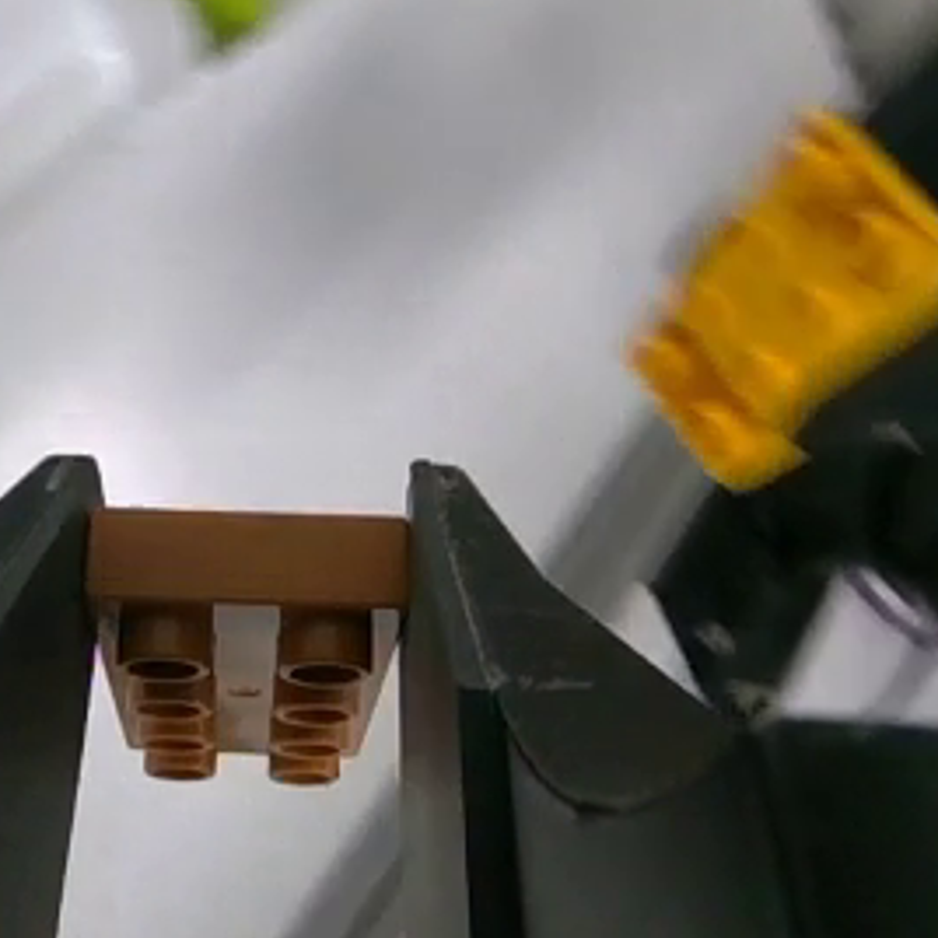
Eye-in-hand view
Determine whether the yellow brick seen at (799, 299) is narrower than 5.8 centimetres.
yes
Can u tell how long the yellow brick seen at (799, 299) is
5.8 centimetres
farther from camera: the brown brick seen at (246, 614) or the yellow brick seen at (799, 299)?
the yellow brick
